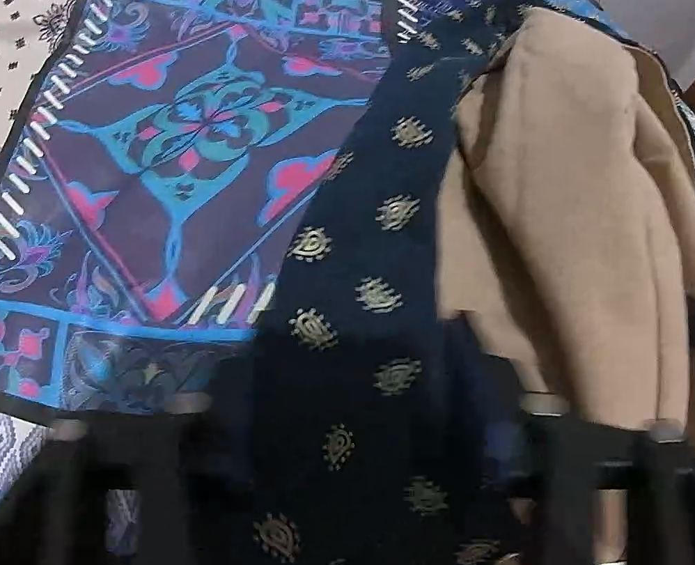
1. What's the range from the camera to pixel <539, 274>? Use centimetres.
11.0 centimetres
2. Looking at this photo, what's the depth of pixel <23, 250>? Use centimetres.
14.0 centimetres
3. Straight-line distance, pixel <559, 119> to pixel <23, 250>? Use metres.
0.206 metres
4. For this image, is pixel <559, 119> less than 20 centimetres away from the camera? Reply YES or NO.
YES
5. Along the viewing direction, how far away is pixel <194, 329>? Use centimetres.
12.8 centimetres
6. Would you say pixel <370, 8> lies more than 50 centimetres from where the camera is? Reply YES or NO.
NO
